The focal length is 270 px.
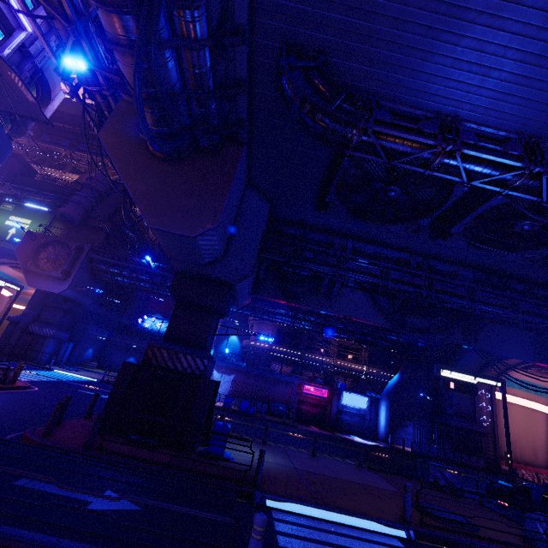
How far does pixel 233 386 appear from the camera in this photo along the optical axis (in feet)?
113

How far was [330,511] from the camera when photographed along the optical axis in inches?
330

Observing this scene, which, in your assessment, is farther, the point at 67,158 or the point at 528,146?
the point at 67,158

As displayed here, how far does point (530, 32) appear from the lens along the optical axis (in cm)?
704

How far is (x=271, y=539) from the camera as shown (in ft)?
21.1

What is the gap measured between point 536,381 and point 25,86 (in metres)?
51.5

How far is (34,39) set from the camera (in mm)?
16156

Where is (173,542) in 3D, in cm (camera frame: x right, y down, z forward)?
(-202, 540, 551)

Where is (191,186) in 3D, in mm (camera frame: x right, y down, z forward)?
(-3244, -3446, 10758)

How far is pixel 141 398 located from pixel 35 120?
14658 mm

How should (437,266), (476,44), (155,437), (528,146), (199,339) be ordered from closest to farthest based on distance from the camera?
(476,44)
(528,146)
(155,437)
(199,339)
(437,266)

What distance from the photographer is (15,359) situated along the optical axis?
2780 centimetres

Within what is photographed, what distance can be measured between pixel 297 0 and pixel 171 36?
406 centimetres

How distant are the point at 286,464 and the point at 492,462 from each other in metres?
31.3

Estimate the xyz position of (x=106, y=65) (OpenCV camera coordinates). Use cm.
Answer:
(-785, -978, 1285)

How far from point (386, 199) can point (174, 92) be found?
9.43m

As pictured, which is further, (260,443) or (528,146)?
(260,443)

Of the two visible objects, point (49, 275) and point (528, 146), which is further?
point (49, 275)

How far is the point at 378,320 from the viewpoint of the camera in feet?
59.9

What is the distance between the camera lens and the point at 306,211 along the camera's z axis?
1599 cm

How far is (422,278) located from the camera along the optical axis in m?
15.4

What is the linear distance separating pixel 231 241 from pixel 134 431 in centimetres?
901

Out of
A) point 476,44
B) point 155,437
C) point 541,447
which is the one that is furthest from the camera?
point 541,447
